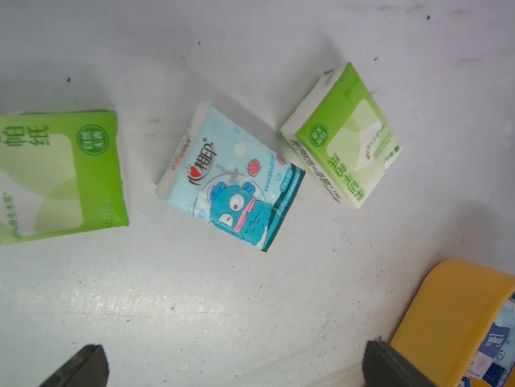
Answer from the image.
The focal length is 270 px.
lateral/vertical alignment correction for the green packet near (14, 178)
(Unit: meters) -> left 0.083 meters, then up 0.045 meters
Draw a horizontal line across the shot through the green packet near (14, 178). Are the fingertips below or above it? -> below
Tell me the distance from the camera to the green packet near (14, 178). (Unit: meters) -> 0.108 meters
